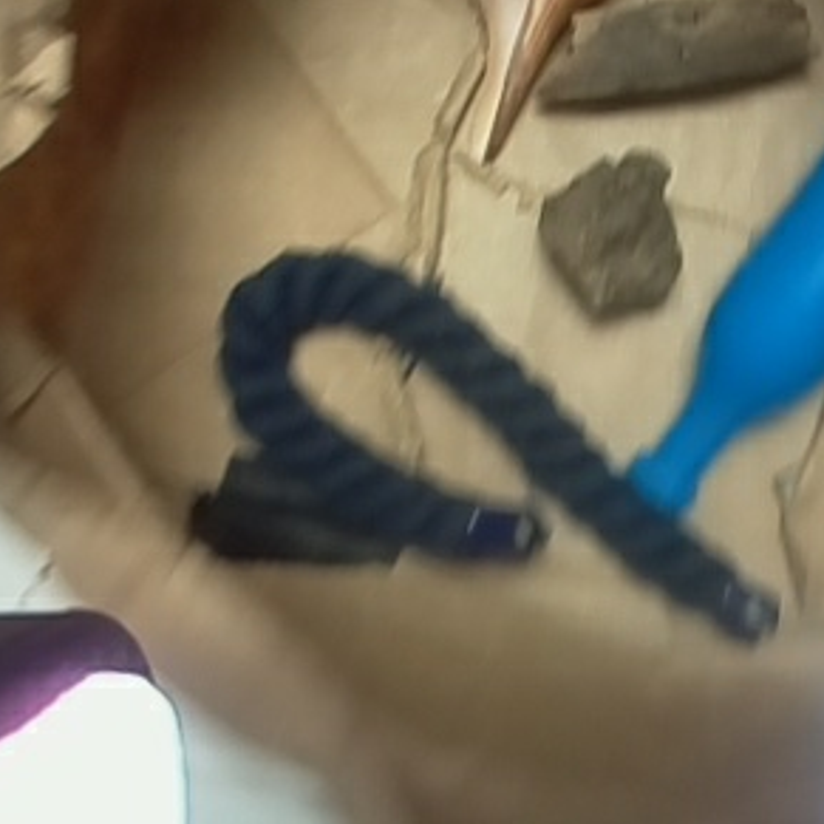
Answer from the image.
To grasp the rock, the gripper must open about 1.4 inches.
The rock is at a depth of 9.6 inches.
